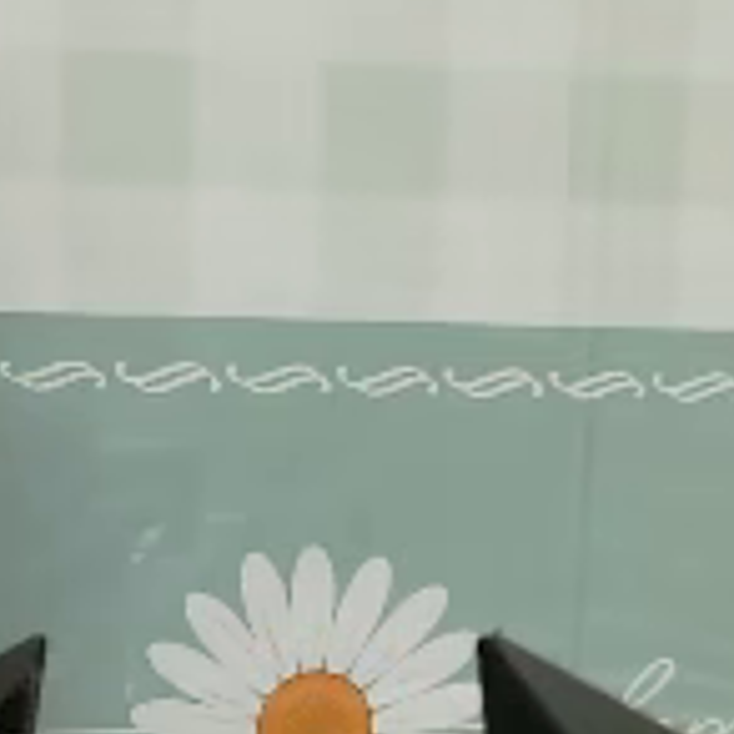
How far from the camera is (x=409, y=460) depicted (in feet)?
1.27

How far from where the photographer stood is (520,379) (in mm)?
396

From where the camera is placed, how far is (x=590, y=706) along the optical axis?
164mm

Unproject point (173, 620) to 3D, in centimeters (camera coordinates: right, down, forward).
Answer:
(-6.3, 8.3, 36.7)

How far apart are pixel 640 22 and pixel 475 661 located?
220mm

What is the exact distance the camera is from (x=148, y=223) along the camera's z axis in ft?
1.19

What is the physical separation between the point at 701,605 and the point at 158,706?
193mm

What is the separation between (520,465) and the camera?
1.300ft

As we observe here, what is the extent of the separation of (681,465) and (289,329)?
14.6 centimetres

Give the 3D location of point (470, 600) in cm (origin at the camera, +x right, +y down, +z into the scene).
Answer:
(3.5, 8.0, 39.3)

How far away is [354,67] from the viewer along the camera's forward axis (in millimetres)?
378

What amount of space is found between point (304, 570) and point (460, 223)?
0.412 ft

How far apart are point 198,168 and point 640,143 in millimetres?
149

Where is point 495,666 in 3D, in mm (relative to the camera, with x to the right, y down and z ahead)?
(21, 49, 188)

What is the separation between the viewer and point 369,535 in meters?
0.38

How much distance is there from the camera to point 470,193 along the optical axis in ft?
1.28

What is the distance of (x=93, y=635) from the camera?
1.181ft

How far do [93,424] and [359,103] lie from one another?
0.13 metres
